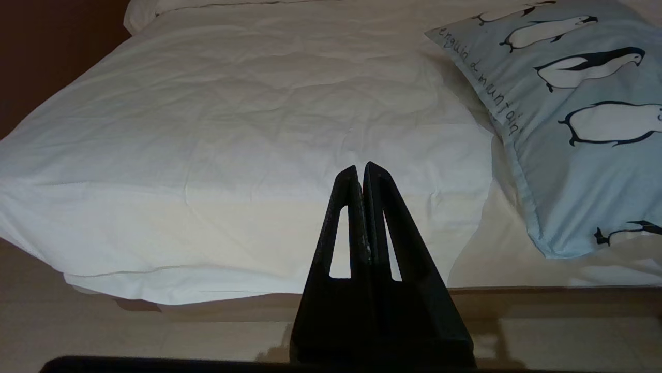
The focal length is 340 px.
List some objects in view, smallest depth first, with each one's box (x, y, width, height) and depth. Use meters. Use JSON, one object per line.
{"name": "blue penguin pillow", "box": [426, 0, 236, 259], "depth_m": 0.436}
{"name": "bed", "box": [0, 0, 662, 305], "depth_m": 0.539}
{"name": "white bed sheet", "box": [65, 138, 597, 167], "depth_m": 0.567}

